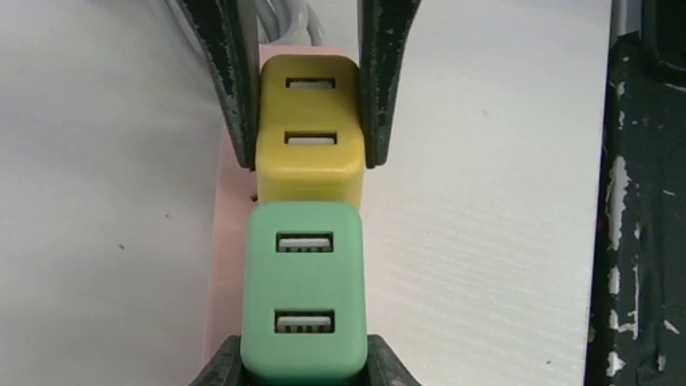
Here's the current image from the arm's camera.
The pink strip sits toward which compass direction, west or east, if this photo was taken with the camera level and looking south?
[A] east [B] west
A
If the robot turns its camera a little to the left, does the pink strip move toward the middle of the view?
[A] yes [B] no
A
